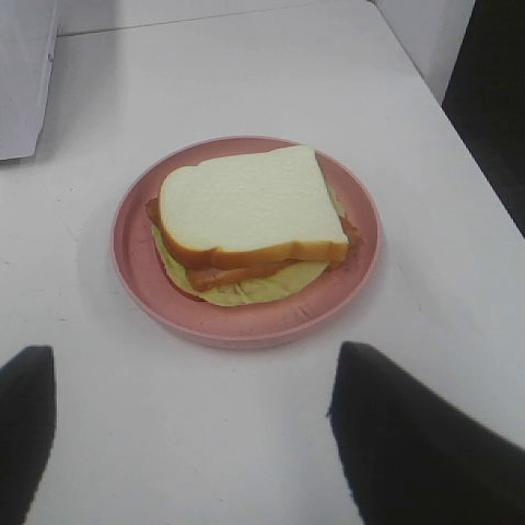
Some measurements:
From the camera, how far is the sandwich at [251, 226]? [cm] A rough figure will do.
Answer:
40 centimetres
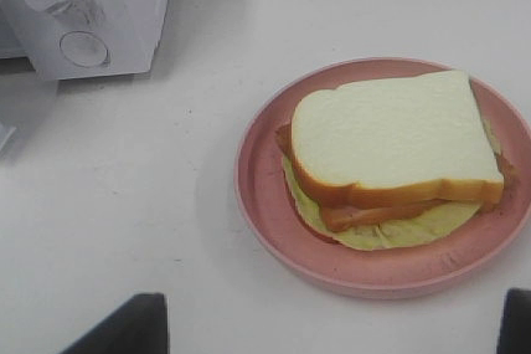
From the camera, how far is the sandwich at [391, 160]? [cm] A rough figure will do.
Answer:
40 centimetres
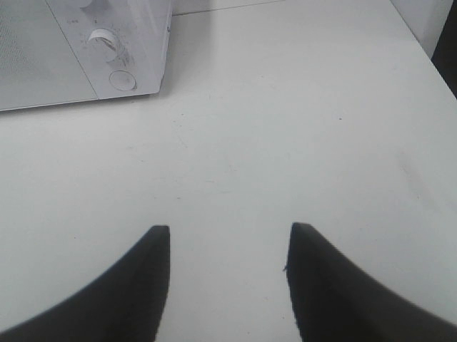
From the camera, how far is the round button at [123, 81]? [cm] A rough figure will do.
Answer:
51 centimetres
